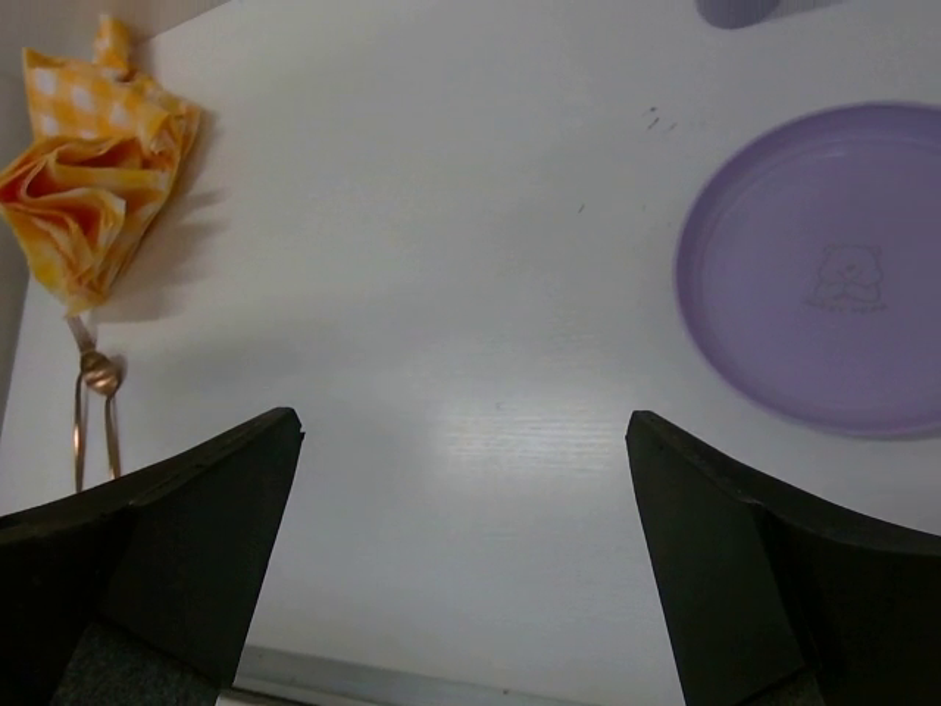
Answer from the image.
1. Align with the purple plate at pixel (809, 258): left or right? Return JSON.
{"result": "right"}
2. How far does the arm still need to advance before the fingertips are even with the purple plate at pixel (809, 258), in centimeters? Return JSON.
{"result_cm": 19.4}
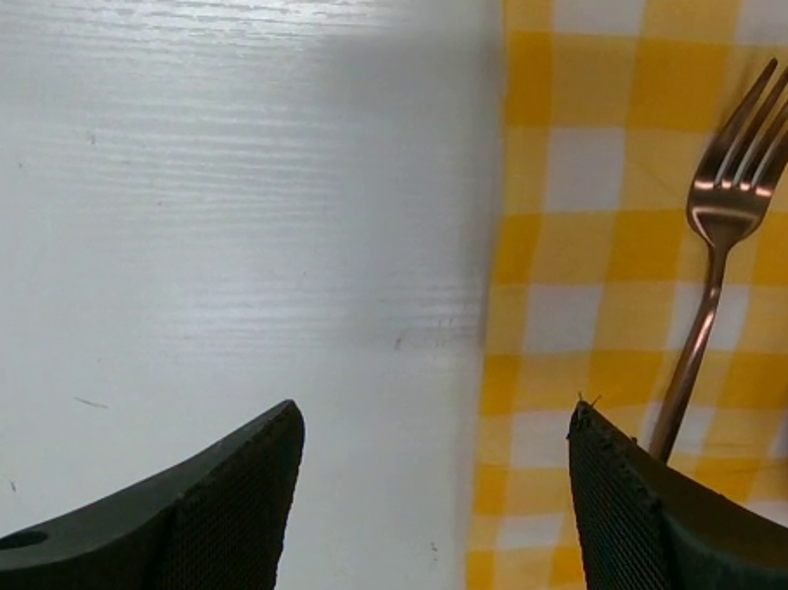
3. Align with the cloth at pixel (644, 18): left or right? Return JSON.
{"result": "right"}
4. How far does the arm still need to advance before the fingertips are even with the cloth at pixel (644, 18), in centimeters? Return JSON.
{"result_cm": 10.7}
